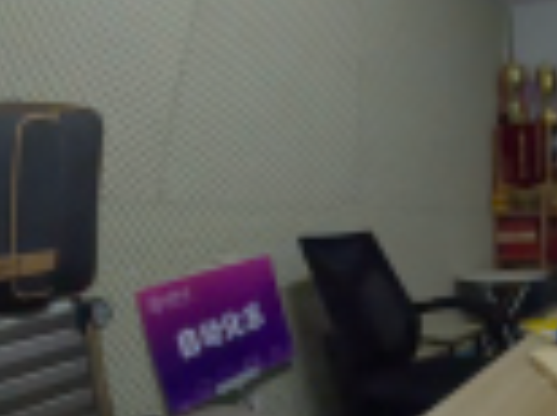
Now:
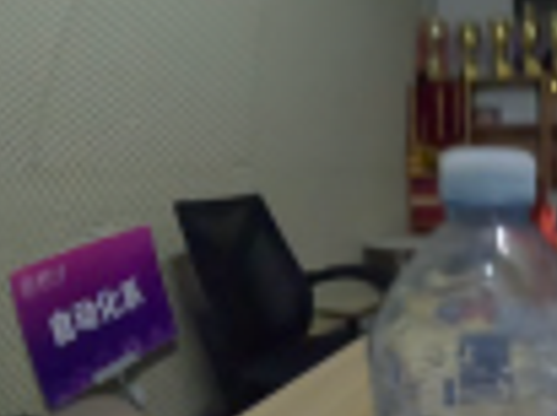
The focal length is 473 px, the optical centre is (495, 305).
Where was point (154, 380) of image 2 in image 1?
[268, 394]
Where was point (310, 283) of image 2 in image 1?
[419, 312]
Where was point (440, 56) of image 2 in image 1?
[520, 100]
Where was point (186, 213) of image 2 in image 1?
[309, 246]
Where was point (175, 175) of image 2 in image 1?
[291, 209]
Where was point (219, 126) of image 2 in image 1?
[329, 168]
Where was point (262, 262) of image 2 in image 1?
[376, 292]
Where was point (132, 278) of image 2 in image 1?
[254, 302]
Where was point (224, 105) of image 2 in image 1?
[333, 148]
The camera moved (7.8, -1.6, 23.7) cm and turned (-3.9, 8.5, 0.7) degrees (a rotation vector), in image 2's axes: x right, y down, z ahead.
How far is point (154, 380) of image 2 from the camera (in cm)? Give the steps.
Match in image 1: (268, 394)
Lens distortion: too large to triangulate
Estimated depth ≈ 135.1 cm
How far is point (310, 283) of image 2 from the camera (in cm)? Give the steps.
Match in image 1: (419, 312)
Lens distortion: too large to triangulate
Estimated depth ≈ 171.3 cm
